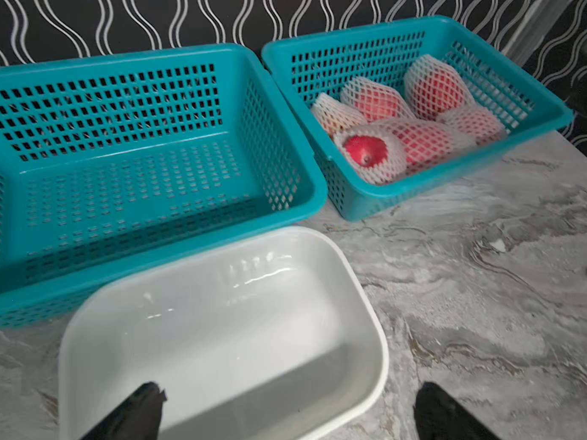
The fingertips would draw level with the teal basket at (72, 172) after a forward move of 0.302 meters.
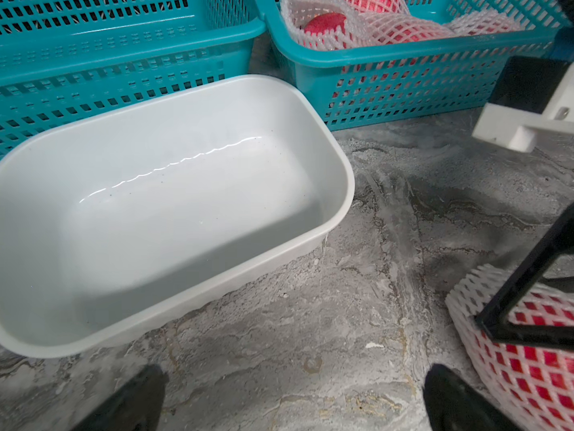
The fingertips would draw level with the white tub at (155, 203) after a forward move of 0.175 meters.
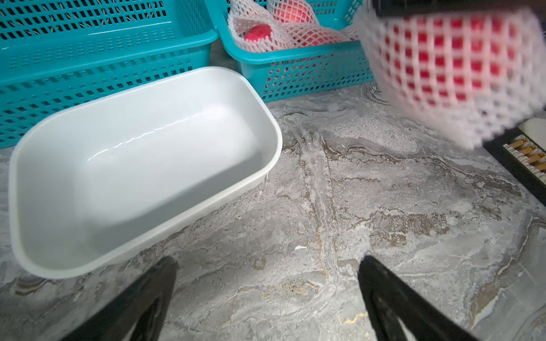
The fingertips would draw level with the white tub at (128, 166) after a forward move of 0.154 meters.
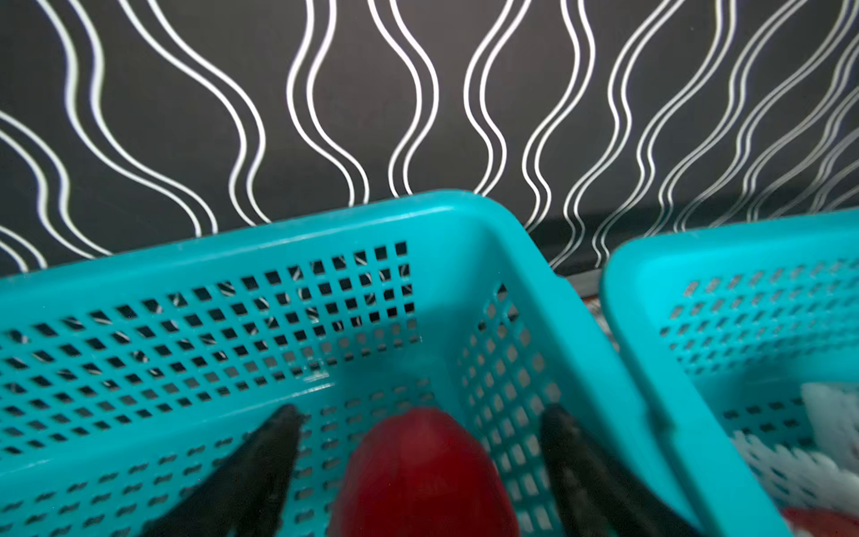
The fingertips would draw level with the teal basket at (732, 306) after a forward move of 0.057 meters.
